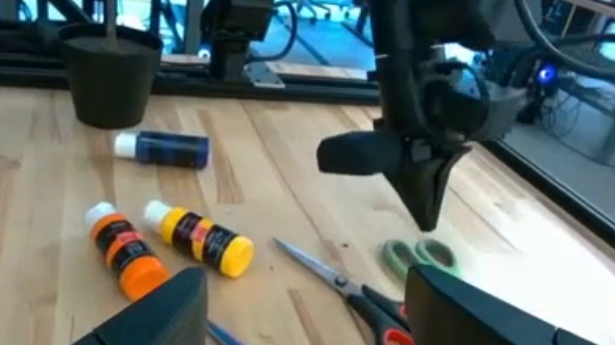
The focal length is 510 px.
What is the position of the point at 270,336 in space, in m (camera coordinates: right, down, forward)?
(-0.027, 0.120, 0.370)

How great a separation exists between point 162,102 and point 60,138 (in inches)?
6.86

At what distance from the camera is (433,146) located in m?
0.42

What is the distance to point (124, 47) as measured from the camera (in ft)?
1.97

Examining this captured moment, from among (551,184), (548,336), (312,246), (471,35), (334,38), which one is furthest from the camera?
(334,38)

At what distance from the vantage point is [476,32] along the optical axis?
351mm

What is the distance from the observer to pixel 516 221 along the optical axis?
0.60 meters

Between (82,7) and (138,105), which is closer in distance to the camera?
(138,105)

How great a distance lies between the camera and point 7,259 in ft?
1.24

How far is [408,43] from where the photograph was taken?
400 mm

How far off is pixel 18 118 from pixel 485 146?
640 millimetres

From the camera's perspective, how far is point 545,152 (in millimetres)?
3274

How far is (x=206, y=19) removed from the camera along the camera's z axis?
72.4 cm

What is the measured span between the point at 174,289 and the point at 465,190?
0.60 metres

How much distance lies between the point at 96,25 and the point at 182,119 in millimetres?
152

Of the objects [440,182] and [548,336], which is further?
[440,182]

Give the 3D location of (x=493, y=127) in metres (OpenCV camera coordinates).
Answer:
(0.136, -0.032, 0.392)

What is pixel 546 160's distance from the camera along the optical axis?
3.17 meters

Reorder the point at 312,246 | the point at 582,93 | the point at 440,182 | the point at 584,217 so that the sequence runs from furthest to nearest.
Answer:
the point at 582,93 > the point at 584,217 > the point at 312,246 > the point at 440,182

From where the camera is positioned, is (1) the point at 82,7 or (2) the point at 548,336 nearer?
(2) the point at 548,336

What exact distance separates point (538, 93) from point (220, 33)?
131.63 inches

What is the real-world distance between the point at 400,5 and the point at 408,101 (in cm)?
7.0

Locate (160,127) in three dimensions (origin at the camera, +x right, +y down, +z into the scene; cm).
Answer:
(-18.3, -5.5, 63.4)
